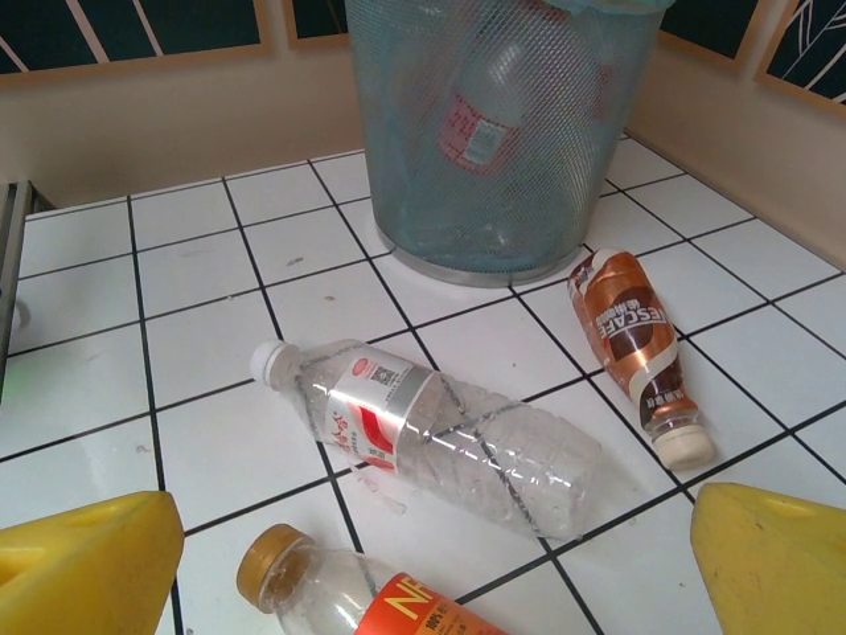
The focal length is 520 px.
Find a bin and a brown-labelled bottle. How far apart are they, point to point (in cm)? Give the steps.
Bin: at (476, 111), depth ≈ 34.7 cm
Brown-labelled bottle: at (633, 332), depth ≈ 35.5 cm
Offset across the image ≈ 18.3 cm
Depth offset = 35.5 − 34.7 = 0.8 cm
Distance = √(offset across the image² + depth offset²) = √(18.3² + 0.8²) = 18.3 cm
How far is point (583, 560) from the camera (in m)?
0.30
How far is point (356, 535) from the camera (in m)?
0.31
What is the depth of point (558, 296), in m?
0.46
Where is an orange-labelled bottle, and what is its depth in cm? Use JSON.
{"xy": [364, 602], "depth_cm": 24.1}
